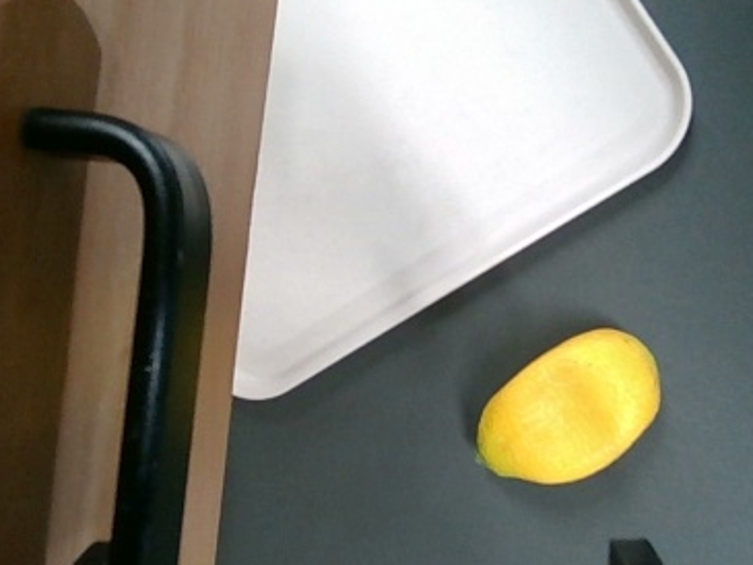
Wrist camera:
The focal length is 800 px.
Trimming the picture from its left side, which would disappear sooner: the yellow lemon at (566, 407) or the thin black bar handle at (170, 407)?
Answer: the thin black bar handle
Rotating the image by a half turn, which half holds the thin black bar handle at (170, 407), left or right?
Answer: right
